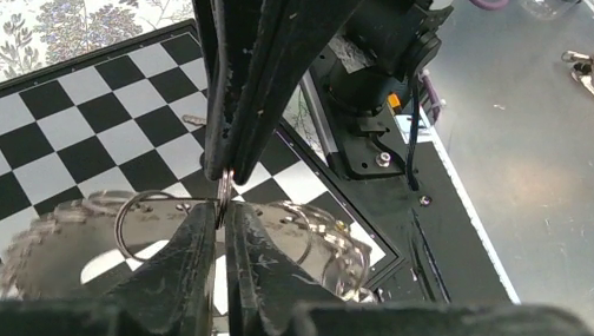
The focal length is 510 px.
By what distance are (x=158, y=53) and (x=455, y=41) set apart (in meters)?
0.380

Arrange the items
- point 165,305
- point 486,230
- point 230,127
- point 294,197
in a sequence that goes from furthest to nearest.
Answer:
1. point 486,230
2. point 294,197
3. point 230,127
4. point 165,305

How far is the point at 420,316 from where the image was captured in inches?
1.36

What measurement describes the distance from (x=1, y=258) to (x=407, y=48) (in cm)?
34.5

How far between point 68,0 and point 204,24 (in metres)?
0.442

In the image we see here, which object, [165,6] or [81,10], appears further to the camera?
[165,6]

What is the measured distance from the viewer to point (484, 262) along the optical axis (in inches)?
18.76

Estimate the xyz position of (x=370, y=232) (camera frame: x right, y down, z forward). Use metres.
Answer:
(0.060, 0.054, 0.437)

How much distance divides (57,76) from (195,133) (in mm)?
134

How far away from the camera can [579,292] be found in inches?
19.41

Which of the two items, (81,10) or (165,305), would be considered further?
(81,10)

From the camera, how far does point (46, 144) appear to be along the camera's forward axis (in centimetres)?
38.4

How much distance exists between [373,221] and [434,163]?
0.394 feet

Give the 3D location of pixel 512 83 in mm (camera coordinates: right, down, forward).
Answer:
(257, -103, 644)

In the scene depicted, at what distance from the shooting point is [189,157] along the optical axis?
16.53 inches

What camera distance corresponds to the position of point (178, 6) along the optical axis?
55.0 centimetres

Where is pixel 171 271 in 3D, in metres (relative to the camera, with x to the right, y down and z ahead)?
(-0.022, 0.018, 0.089)

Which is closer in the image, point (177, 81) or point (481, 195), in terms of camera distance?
point (177, 81)

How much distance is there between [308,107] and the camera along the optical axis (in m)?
0.523

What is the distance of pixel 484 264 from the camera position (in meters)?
0.475

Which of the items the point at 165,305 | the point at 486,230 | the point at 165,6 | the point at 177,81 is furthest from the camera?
the point at 165,6

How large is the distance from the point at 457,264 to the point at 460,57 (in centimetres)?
28.8

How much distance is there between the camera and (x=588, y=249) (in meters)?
0.527
